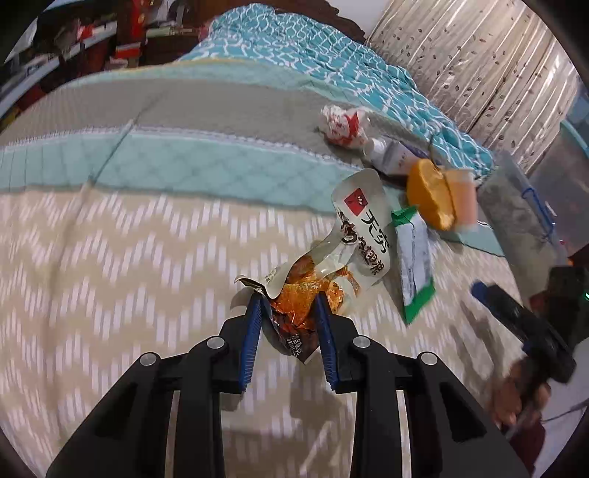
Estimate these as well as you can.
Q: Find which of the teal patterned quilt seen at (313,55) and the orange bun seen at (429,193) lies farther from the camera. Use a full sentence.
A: Of the teal patterned quilt seen at (313,55) and the orange bun seen at (429,193), the more remote from the camera is the teal patterned quilt.
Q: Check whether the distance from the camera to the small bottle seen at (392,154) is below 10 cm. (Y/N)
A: N
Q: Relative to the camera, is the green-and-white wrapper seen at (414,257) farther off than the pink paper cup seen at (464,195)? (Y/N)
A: N
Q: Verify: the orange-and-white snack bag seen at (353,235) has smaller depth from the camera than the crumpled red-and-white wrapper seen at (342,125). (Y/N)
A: Y
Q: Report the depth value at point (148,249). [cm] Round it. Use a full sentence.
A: Point (148,249) appears at a camera distance of 12 cm.
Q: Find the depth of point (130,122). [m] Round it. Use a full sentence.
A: The distance between the lens and point (130,122) is 0.17 m.
